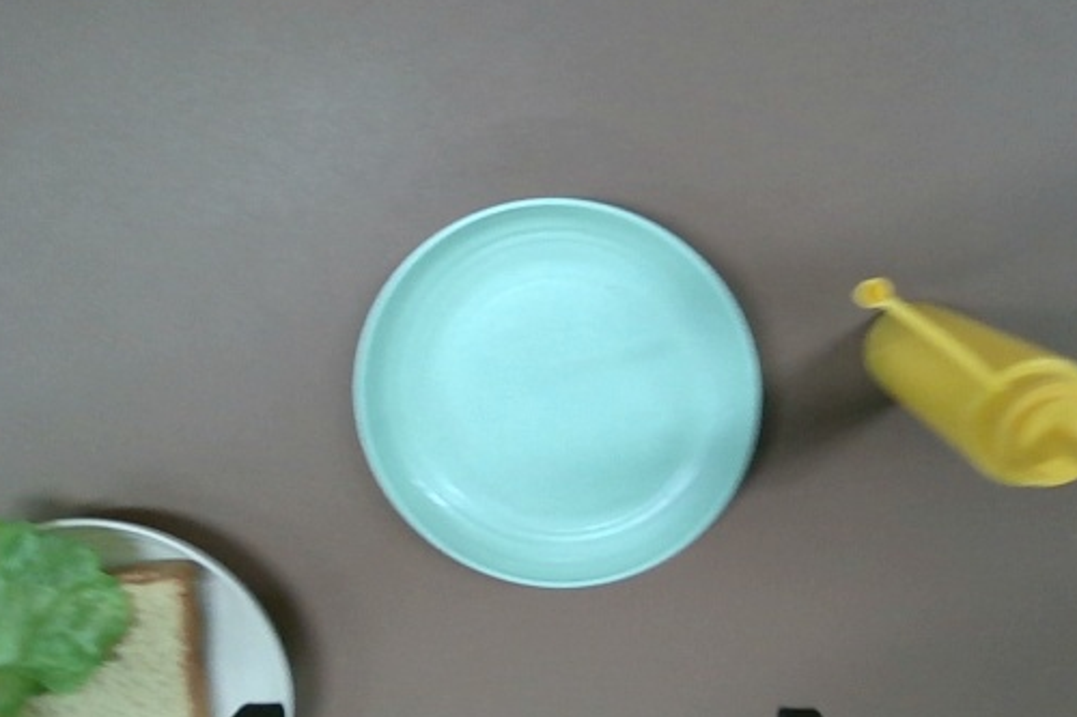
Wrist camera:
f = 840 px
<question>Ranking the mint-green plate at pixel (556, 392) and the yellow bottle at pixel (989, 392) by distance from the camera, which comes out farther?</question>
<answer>the mint-green plate</answer>
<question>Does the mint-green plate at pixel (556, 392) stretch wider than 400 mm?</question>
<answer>no</answer>
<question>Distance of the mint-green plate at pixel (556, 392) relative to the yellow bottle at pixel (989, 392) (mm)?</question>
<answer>~212 mm</answer>
